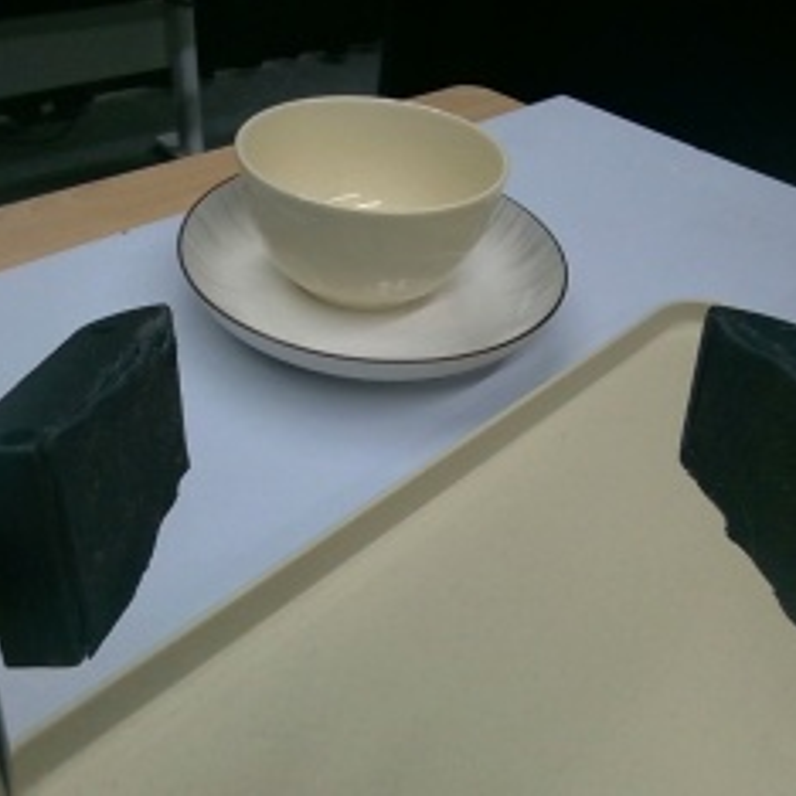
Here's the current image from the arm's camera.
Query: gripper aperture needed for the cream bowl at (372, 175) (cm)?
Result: approx. 10.4 centimetres
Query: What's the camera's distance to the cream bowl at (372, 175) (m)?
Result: approx. 0.385 metres
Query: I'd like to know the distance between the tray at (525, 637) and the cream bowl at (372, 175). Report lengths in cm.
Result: approx. 24.9 centimetres
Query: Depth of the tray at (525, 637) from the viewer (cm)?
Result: approx. 23.3 centimetres
